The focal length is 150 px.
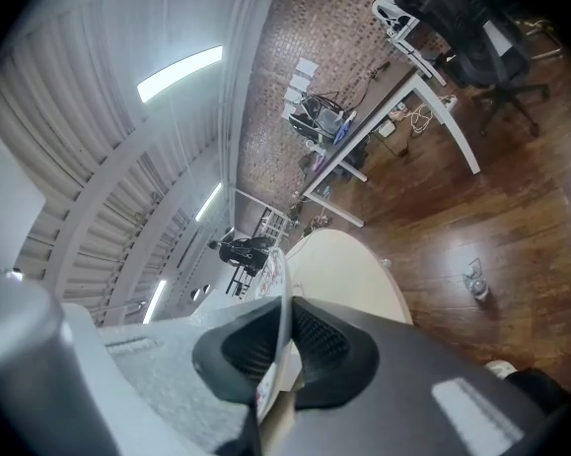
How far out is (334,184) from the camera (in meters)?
2.656

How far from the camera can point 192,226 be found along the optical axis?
4.200 metres

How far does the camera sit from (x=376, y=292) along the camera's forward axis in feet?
0.675

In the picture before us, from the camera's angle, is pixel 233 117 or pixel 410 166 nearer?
pixel 410 166

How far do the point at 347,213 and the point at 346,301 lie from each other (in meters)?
1.248

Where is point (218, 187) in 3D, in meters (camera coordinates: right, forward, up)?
(-1.726, 3.595, 1.035)

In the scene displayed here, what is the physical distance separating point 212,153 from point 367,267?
3917 mm

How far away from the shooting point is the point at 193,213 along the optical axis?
4.165 meters

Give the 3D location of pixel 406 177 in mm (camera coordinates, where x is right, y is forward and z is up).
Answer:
(1057, 1051, 436)

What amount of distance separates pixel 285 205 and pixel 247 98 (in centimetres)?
333.4

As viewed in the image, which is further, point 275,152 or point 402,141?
point 275,152

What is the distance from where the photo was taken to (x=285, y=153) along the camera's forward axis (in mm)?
3210

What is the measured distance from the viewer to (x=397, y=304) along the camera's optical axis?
0.533ft

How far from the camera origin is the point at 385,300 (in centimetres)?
18.3

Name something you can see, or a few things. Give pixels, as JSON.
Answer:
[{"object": "plate", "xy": [277, 273]}, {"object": "bottle", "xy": [474, 281]}]

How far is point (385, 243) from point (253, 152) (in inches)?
140.40

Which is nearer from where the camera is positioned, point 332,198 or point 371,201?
point 371,201

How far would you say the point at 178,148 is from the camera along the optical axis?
2.207 m
